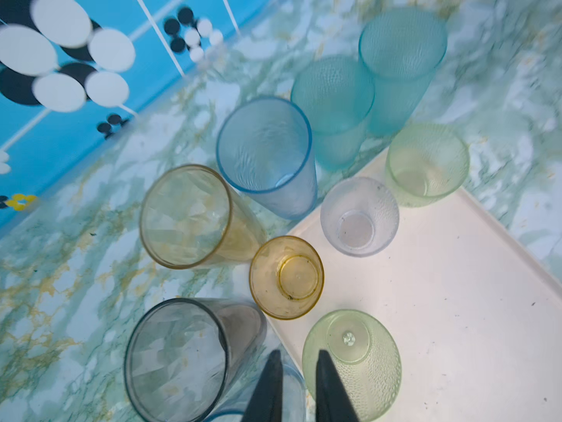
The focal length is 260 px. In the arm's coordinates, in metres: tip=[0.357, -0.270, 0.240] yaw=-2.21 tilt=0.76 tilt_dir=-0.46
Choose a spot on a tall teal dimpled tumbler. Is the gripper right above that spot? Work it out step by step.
Tall teal dimpled tumbler: pixel (402, 44)
Where the gripper would land: (320, 325)
Error right in the picture ≈ 0.087 m
Error up in the picture ≈ 0.235 m
Picture right, in the arm's axes = (cos(yaw), sin(yaw)) = (cos(-2.21), sin(-2.21)) = (-0.597, -0.803)
Picture up, in the arm's axes = (-sin(yaw), cos(yaw)) = (0.803, -0.597)
Move = error right * picture right + error up * picture up = 0.087 * (-0.597, -0.803) + 0.235 * (0.803, -0.597) = (0.137, -0.210) m
Target = tip + move = (0.357, -0.270) + (0.137, -0.210) = (0.494, -0.480) m
Length of the move = sqrt(0.137^2 + (-0.210)^2) = 0.251 m
Lined up (within 0.02 m)? 0.251 >= 0.02, so no
